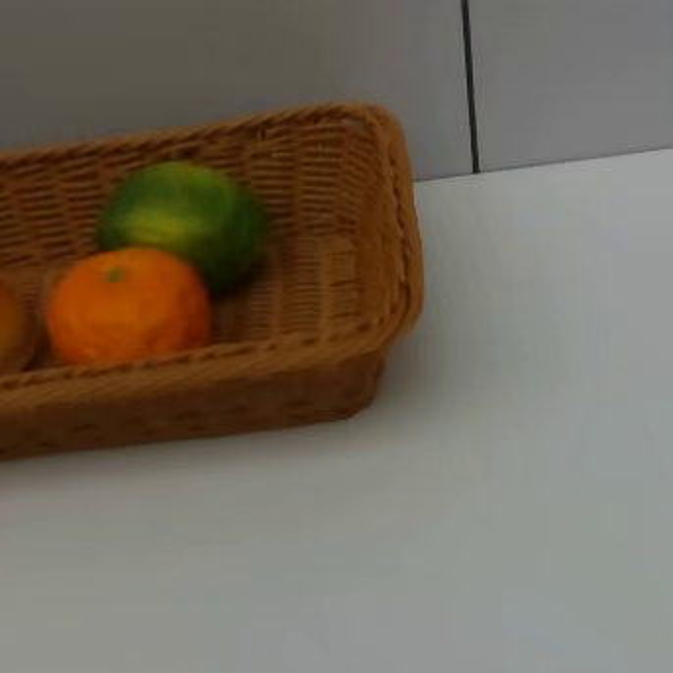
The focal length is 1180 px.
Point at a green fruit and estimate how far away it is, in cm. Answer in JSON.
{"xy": [187, 210], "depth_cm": 56.5}
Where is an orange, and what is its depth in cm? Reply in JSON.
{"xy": [126, 305], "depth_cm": 51.9}
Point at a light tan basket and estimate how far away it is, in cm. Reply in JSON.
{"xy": [295, 358], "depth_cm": 47.4}
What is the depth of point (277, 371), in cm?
47.8
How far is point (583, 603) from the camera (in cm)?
46.1
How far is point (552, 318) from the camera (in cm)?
57.9
